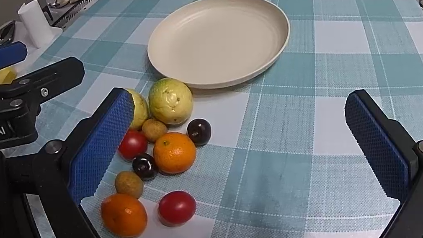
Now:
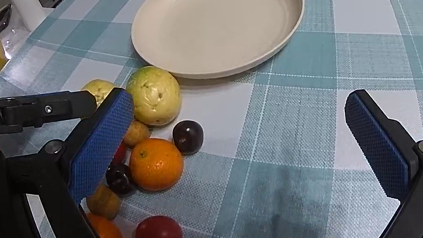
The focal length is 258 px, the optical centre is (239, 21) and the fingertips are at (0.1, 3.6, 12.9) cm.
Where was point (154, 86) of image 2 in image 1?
[174, 92]
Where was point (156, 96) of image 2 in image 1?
[175, 99]
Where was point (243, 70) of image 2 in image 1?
[240, 82]
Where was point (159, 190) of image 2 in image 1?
[176, 173]
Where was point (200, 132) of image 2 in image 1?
[208, 128]
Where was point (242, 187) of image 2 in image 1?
[242, 170]
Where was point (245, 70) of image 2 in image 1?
[242, 82]
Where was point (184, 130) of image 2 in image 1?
[196, 125]
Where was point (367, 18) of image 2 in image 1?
[343, 40]
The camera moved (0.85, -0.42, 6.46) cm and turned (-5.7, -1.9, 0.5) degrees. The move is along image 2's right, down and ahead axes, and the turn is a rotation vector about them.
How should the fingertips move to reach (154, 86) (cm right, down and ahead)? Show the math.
In image 1: (174, 92)
Lens distortion: small
Corrected for the turn = (174, 92) rotated by (5.7, 1.9, -0.5) degrees = (185, 65)
Shift in x = 185 - 154 = 31 px
Pixels from centre = 185 - 239 = -54 px
Depth = (focal length * move right - pixels from centre * move ahead) / shift = (258 * 0.85 - (-54) * 6.46) / 31 = (219.3 - (-348.84)) / 31 = 568.14 / 31 = 18.3 cm
Right of the camera ~ -6.4 cm
Down from the camera ~ 5.0 cm
From the fingertips = (right, down, depth) - fingertips = (-6.4, 5.0, 18.3) - (0.1, 3.6, 12.9) = (-6.5, 1.4, 5.4) cm
If I closed now, would that point be between the fingertips? no
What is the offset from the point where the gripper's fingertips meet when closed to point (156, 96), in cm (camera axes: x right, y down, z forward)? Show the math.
In image 1: (175, 99)
Lens distortion: small
Corrected for the turn = (175, 99) rotated by (5.7, 1.9, -0.5) degrees = (186, 72)
Shift in x = 186 - 156 = 30 px
Pixels from centre = 186 - 239 = -53 px
Depth = (focal length * move right - pixels from centre * move ahead) / shift = (258 * 0.85 - (-53) * 6.46) / 30 = (219.3 - (-342.38)) / 30 = 561.68 / 30 = 18.7 cm
Right of the camera ~ -6.5 cm
Down from the camera ~ 5.8 cm
From the fingertips = (right, down, depth) - fingertips = (-6.5, 5.8, 18.7) - (0.1, 3.6, 12.9) = (-6.6, 2.2, 5.8) cm
If I closed now, would that point be between the fingertips? no
